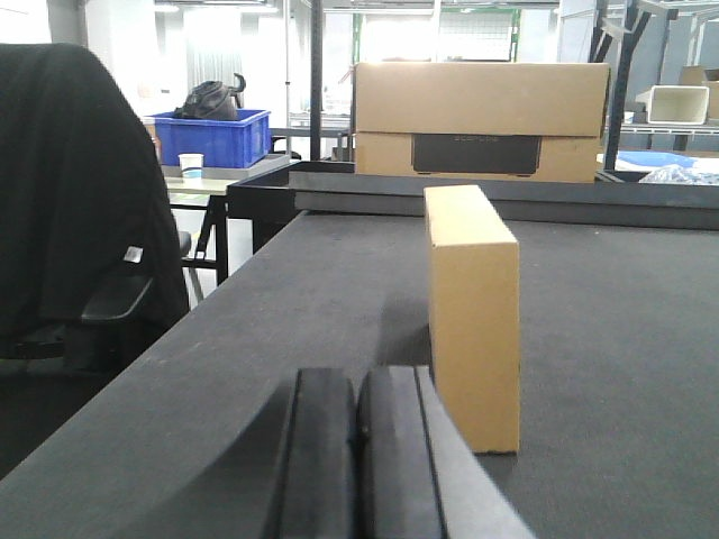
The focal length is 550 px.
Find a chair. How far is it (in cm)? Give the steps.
Location: (79, 202)
Endpoints: (94, 55), (94, 373)
Size in the image = 373 - 55 = 318 px
Real size ≈ 62.2 cm
Distance from the camera = focal length · real size / size in the image = 550 · 62.2 / 318 = 107.6 cm
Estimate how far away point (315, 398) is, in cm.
9.5
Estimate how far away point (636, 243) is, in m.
0.937
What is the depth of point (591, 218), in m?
1.058
